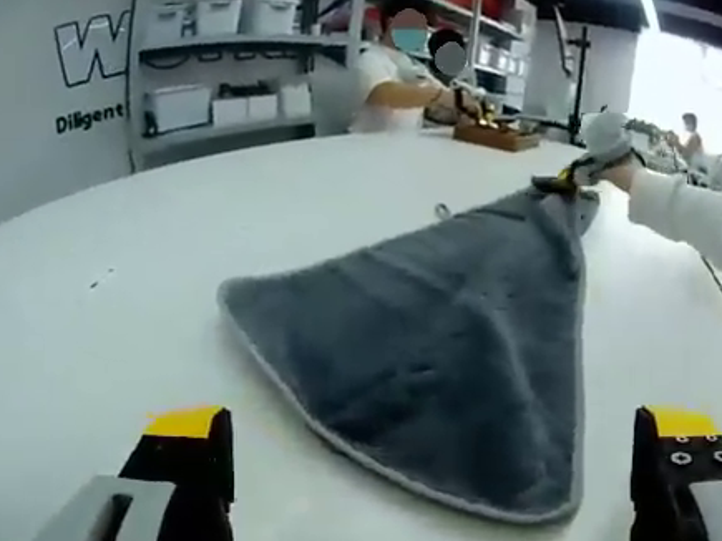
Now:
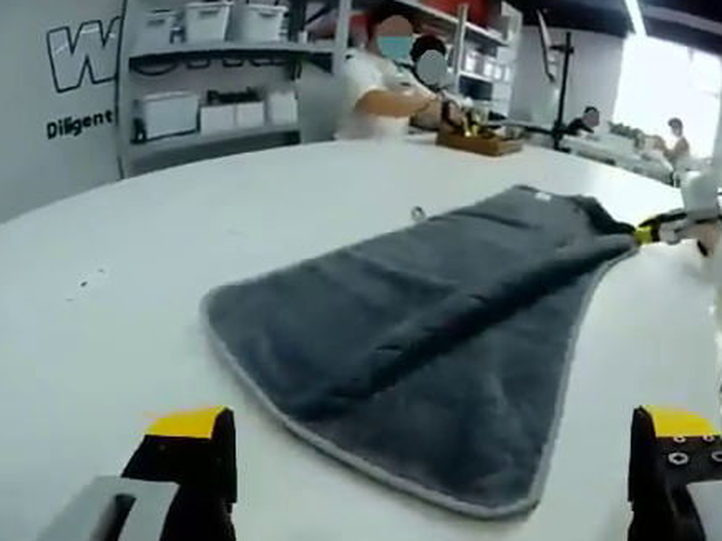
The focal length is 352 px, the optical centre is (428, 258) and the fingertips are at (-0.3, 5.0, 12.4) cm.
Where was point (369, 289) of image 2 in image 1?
[393, 290]
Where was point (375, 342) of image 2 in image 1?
[403, 345]
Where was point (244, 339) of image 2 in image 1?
[265, 339]
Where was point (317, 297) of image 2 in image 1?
[339, 298]
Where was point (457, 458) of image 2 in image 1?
[491, 466]
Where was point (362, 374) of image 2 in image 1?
[390, 379]
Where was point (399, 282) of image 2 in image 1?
[424, 283]
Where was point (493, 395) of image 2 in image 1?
[524, 401]
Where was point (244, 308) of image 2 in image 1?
[260, 307]
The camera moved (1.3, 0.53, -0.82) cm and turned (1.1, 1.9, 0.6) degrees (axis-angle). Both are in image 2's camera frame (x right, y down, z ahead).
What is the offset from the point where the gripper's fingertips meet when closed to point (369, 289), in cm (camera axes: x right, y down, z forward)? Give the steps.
In image 1: (393, 290)
Lens distortion: too large to triangulate
Estimated depth ≈ 33.9 cm
Right of the camera = (x − centre x) × depth / focal length = (369 − 428) × 33.9 / 352 = -5.7 cm
Down from the camera = (y − centre y) × depth / focal length = (289 − 258) × 33.9 / 352 = 3.0 cm
Offset = (right, down, depth) − fingertips = (-5.7, 3.0, 33.9) − (-0.3, 5.0, 12.4) = (-5.4, -2.0, 21.5) cm
Is that point where the fingertips would close? no
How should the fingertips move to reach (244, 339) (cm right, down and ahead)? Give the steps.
In image 1: (265, 339)
Lens distortion: too large to triangulate
Estimated depth ≈ 24.8 cm
Right of the camera ≈ -14.7 cm
Down from the camera ≈ 6.4 cm
Offset = (right, down, depth) − fingertips = (-14.7, 6.4, 24.8) − (-0.3, 5.0, 12.4) = (-14.4, 1.4, 12.4) cm
Is that point where the fingertips would close? no
